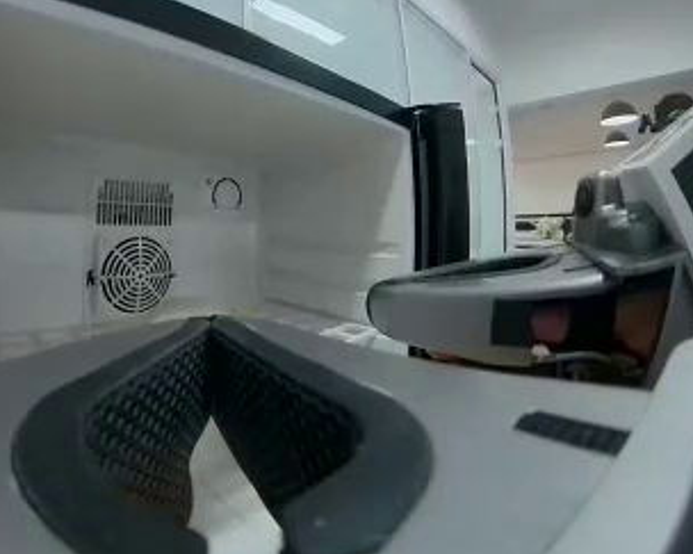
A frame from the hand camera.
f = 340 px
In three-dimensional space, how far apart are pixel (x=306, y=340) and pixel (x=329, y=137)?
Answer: 243 millimeters.
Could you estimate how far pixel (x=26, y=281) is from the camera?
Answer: 220 millimeters.
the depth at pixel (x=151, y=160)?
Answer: 302 millimeters.
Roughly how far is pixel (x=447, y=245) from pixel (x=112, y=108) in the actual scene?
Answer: 311 millimeters.
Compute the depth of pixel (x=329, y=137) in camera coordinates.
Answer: 302 millimeters.
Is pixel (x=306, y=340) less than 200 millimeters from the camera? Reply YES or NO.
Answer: YES.
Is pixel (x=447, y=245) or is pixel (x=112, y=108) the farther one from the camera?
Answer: Pixel (x=447, y=245).
